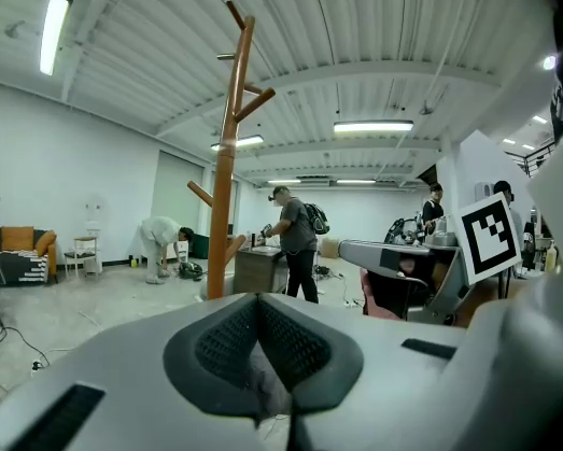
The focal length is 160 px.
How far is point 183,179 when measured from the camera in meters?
4.577

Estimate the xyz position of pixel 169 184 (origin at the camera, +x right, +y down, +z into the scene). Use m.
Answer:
(-3.316, -1.210, 4.072)

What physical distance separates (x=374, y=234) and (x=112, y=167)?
28.330 feet

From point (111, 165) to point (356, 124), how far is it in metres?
5.137

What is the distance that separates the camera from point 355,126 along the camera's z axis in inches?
101.91

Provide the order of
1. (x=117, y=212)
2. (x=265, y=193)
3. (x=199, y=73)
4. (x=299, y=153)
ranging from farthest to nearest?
(x=265, y=193), (x=299, y=153), (x=117, y=212), (x=199, y=73)

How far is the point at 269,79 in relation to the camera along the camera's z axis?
197.4cm

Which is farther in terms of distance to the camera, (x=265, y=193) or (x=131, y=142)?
(x=265, y=193)

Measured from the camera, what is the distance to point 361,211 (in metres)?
6.406

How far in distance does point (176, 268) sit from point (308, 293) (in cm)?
329.5

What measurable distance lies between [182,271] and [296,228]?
274.9 cm

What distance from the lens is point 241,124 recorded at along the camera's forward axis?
10.830 ft

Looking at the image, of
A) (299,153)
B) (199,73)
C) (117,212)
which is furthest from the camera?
(299,153)

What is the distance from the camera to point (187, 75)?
170.5 centimetres

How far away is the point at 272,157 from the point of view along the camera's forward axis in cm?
507.3

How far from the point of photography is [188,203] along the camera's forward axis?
4.949 m

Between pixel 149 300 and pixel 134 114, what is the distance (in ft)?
12.903

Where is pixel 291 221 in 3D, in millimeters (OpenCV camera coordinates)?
(124, -54, 2073)

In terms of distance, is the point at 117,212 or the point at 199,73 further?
the point at 117,212

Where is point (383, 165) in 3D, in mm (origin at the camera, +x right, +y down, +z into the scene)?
(3453, -1946, 4882)

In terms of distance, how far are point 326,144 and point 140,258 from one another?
5889 mm

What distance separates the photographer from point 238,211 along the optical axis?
6.967 meters

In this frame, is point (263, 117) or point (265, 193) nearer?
point (263, 117)
